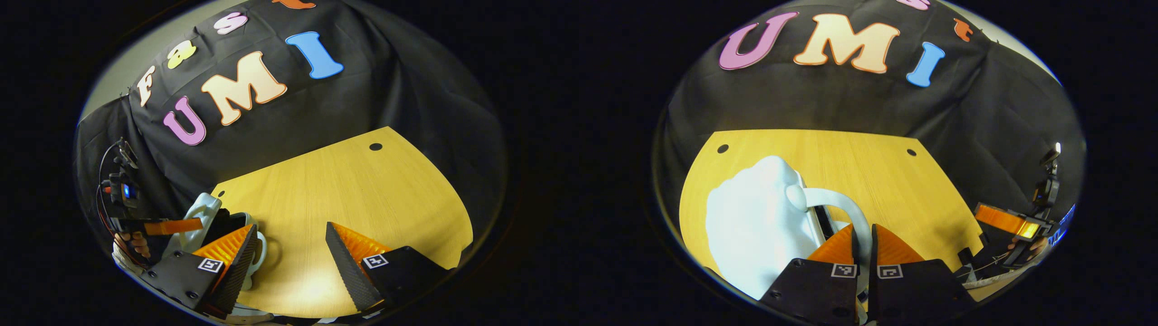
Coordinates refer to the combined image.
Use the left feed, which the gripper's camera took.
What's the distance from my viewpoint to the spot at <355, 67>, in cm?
46.3 cm.
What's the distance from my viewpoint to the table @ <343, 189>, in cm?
42.8 cm.
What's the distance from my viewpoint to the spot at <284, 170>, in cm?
70.8 cm.
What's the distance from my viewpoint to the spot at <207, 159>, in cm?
81.1 cm.
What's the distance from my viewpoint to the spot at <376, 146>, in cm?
51.1 cm.
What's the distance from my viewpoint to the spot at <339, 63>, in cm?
46.9 cm.
